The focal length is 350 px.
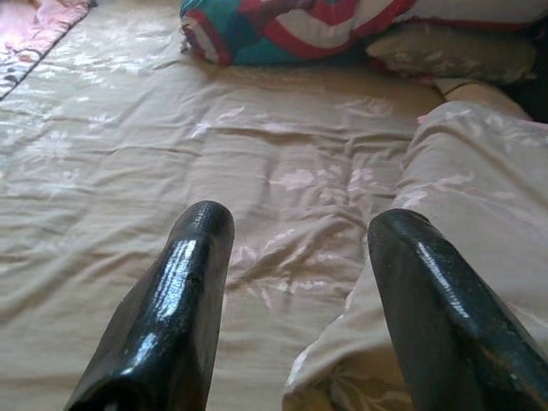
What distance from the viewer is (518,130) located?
21.91 inches

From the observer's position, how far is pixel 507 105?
0.756 meters

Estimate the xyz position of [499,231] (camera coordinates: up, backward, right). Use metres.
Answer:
(-0.029, -0.401, 0.262)

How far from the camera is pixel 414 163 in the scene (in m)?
0.553

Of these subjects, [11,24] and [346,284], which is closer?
[346,284]

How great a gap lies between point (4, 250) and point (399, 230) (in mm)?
506

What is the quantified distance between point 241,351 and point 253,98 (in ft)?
1.850

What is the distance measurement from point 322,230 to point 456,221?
7.03 inches

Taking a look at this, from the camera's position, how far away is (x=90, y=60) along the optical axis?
80.8 centimetres

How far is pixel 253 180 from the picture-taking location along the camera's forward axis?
58.4 cm

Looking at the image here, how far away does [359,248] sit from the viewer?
50.2 cm

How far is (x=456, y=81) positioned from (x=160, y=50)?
74.7 cm

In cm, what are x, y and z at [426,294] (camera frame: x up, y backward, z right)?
(-1.8, -6.9, 3.0)

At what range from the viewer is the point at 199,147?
63.0cm

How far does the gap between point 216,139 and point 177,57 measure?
344mm

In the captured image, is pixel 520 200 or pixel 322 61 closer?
pixel 520 200

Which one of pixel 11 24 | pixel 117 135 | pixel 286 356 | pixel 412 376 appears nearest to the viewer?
pixel 412 376

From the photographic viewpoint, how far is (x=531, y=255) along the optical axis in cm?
37.2

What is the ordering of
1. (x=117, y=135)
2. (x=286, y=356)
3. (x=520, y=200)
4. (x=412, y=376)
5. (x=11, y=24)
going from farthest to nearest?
(x=11, y=24)
(x=117, y=135)
(x=520, y=200)
(x=286, y=356)
(x=412, y=376)

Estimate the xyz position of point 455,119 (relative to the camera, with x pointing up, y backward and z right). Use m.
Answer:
(0.149, -0.581, 0.304)

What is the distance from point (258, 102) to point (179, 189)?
31.4 centimetres

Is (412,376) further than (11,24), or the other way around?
(11,24)

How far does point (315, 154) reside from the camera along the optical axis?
65.4 cm
